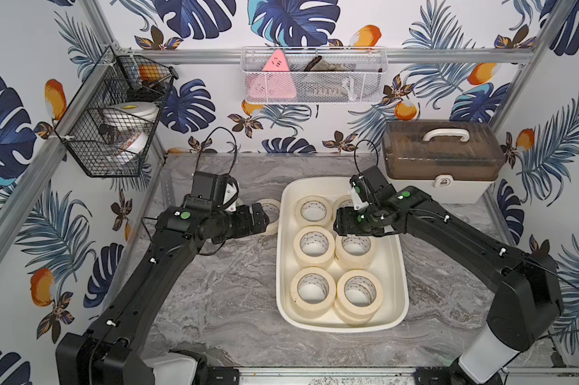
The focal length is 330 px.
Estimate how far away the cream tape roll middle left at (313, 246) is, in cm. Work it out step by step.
Edges: (313, 225), (313, 267)
Physical size ≈ 12.2 cm
Size in the image = 267 - 225 = 42 px
Distance = focal length · physical size / size in the image = 330 · 12.2 / 42 = 95.9 cm
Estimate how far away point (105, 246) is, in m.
0.95
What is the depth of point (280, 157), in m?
1.25
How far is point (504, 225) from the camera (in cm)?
110.2
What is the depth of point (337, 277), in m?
0.85
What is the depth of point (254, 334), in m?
0.84
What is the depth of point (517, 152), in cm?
105.2
